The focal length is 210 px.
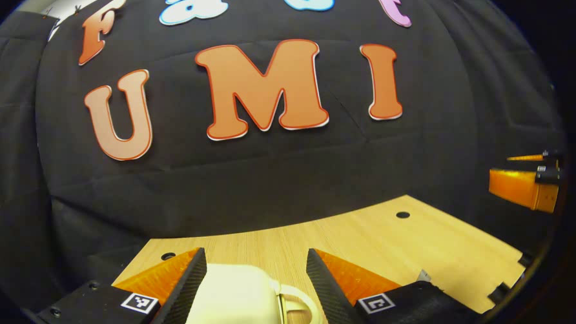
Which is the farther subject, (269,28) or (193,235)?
(193,235)

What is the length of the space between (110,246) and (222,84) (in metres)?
0.863

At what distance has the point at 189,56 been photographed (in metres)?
0.455

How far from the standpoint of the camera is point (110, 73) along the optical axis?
0.405 m

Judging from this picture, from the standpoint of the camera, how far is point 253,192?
2.159 feet

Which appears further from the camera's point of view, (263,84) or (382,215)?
(382,215)

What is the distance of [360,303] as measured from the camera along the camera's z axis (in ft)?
0.228

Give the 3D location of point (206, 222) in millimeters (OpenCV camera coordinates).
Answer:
(-281, 248, 660)

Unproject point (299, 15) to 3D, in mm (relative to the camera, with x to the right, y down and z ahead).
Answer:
(59, -496, 474)

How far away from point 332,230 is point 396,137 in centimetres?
42.5

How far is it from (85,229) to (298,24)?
3.868 ft

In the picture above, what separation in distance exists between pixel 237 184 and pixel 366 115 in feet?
1.596

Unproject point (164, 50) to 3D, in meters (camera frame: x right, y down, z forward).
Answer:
(-0.335, -0.369, 0.428)

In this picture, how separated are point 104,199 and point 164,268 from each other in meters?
0.754

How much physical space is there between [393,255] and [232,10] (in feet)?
2.993

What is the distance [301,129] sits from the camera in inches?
24.07

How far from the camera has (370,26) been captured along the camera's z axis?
1.688 feet

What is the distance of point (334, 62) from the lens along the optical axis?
0.558m

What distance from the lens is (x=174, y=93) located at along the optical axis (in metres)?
0.489

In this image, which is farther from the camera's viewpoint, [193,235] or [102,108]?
[193,235]

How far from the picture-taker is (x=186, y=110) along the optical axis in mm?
515
